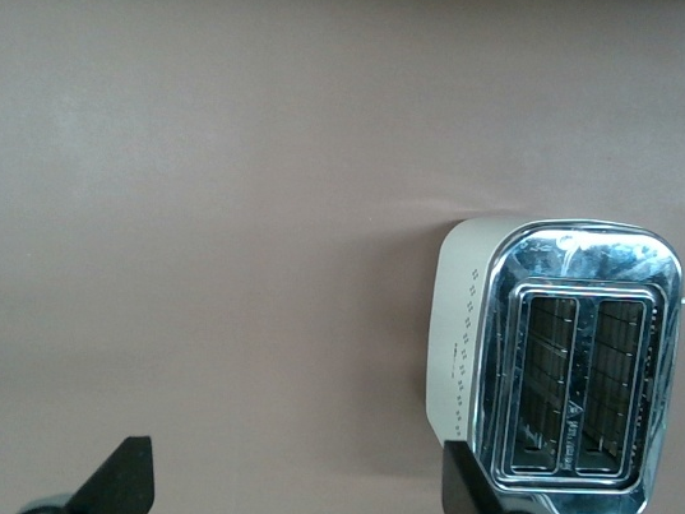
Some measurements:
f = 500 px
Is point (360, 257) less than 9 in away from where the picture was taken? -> no
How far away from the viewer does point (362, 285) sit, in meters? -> 0.54 m
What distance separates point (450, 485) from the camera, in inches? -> 5 in
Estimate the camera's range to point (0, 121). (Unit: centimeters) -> 50 cm
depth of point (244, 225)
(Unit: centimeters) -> 53 cm
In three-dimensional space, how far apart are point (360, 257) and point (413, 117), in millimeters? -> 158 mm
